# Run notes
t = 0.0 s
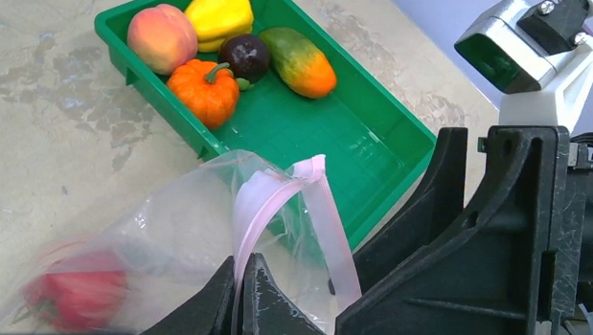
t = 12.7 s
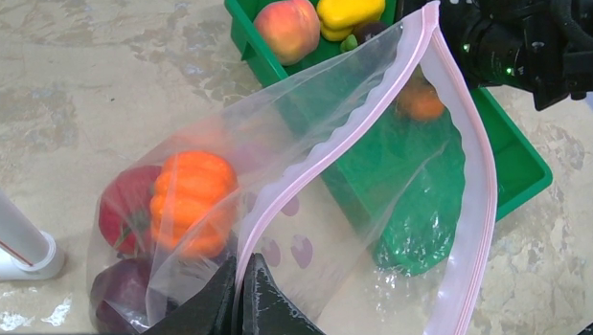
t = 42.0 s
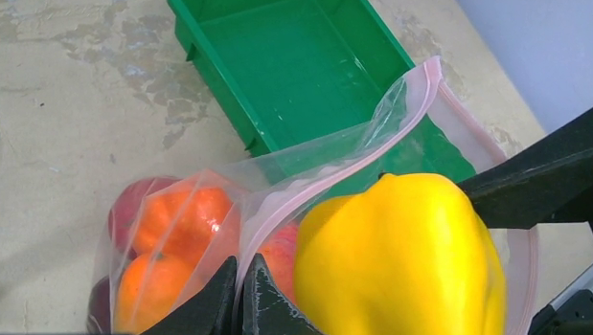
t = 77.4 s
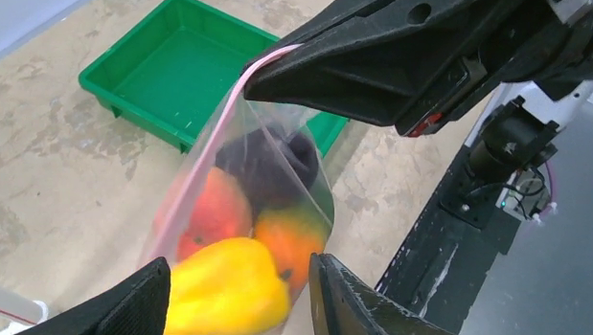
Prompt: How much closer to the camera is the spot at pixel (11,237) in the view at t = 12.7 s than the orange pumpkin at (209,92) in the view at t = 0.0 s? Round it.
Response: 8 in

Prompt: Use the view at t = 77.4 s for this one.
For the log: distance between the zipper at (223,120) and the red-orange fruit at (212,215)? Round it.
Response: about 5 in

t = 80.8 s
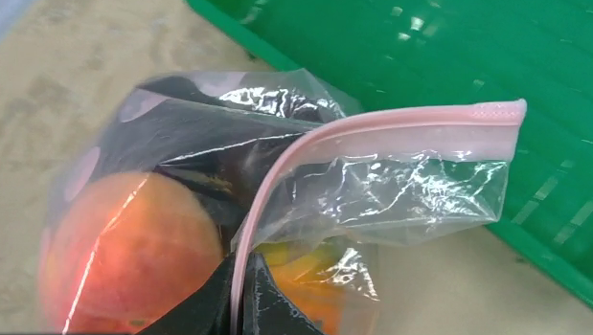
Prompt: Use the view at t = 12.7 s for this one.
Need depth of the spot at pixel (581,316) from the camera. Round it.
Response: about 20 in

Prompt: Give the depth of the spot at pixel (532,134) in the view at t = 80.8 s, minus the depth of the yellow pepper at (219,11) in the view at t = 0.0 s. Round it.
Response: -8 in

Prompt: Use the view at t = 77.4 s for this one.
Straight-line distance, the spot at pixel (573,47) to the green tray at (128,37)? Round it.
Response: about 24 in

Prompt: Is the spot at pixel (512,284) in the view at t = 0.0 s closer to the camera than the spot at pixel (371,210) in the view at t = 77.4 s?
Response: yes

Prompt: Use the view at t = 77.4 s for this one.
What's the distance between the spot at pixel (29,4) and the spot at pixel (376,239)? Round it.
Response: about 28 in

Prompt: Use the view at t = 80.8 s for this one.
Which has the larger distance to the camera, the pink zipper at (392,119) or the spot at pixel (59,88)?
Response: the spot at pixel (59,88)

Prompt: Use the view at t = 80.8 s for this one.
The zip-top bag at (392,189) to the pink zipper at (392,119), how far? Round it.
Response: about 1 in

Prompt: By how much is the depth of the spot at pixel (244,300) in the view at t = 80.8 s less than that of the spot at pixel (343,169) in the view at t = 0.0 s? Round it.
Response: 17 in

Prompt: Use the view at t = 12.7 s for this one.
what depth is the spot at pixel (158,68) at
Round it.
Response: about 19 in

